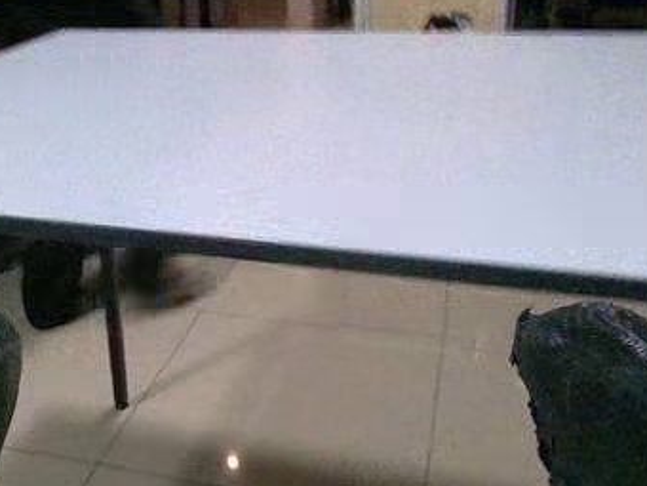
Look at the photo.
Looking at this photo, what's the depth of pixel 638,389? 0.081 metres
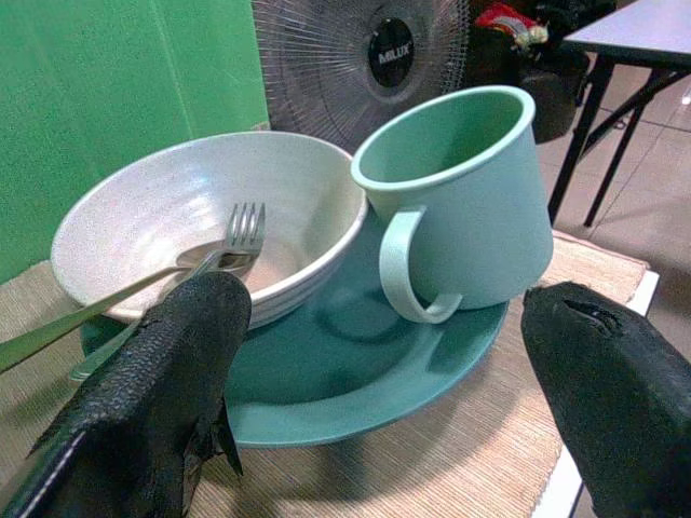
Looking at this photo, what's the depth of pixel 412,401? 0.169 metres
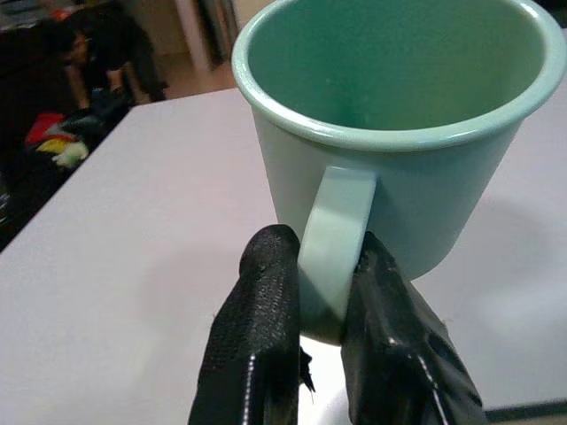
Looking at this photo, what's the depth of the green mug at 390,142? 0.073 metres
